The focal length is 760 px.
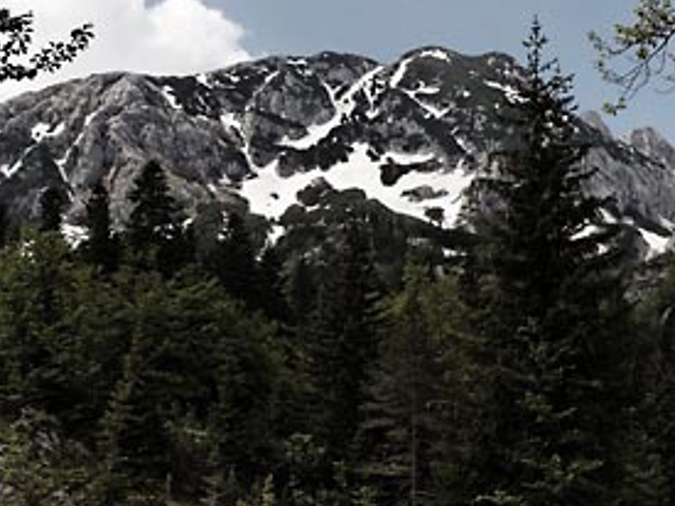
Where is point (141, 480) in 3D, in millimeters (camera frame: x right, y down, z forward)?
(-6788, 7995, 26484)

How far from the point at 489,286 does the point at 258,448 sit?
21.6m

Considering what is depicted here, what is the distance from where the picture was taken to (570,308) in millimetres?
15305

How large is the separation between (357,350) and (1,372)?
53.0 feet

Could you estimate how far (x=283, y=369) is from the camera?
41.9m

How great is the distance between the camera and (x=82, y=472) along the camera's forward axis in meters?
15.8

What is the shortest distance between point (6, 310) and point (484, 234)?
2660 cm

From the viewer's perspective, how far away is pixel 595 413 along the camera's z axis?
1480cm

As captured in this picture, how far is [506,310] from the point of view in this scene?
16060 mm

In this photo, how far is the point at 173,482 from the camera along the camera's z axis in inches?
1223

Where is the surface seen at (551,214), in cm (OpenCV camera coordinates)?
(473, -81, 1650)

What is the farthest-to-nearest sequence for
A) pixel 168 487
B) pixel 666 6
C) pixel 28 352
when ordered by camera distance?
pixel 28 352 → pixel 168 487 → pixel 666 6

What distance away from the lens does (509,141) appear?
59.9 feet

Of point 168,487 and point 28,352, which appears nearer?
point 168,487

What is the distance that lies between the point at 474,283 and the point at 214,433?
18192 mm

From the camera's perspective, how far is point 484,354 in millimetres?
16056

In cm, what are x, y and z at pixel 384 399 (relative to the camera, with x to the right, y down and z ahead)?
(179, 550, 2784)

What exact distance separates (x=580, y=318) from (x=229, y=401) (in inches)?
898

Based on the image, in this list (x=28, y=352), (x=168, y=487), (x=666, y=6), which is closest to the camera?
(x=666, y=6)

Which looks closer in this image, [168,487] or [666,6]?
[666,6]

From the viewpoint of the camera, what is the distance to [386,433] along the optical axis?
1164 inches

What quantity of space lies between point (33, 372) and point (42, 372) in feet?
1.39
